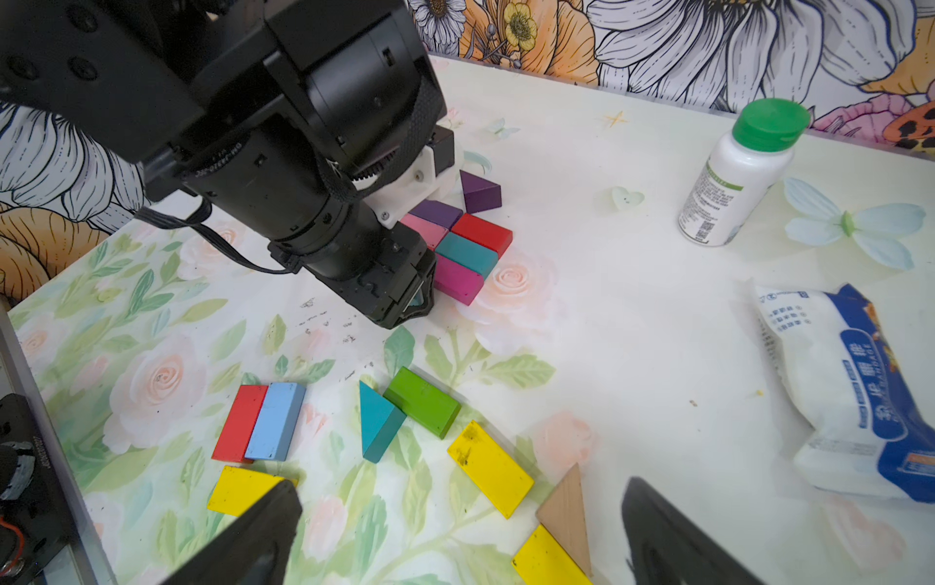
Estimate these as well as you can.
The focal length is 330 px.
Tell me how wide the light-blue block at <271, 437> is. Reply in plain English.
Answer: I'd say 1.3 inches.
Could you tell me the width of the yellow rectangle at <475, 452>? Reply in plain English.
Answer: Best guess: 1.2 inches.
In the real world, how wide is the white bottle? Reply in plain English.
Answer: About 2.0 inches.
